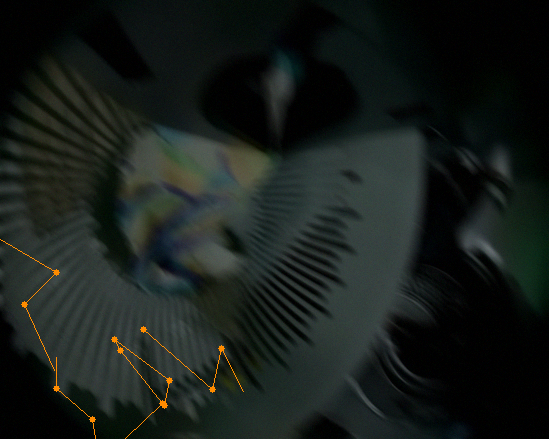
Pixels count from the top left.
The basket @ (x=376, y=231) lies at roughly 4.6 in from the camera.
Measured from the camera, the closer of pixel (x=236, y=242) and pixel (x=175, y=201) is pixel (x=175, y=201).
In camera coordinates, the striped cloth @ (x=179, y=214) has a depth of 7.9 in.
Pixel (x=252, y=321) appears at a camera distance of 6.2 in.
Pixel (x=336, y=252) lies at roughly 5.8 in from the camera.
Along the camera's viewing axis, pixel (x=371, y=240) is 4.7 in out.
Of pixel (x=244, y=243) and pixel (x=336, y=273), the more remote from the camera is pixel (x=244, y=243).
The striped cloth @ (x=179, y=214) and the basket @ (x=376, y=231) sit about 11.3 in from each other.
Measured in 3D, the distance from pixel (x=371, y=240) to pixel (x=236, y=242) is 9.9 in.
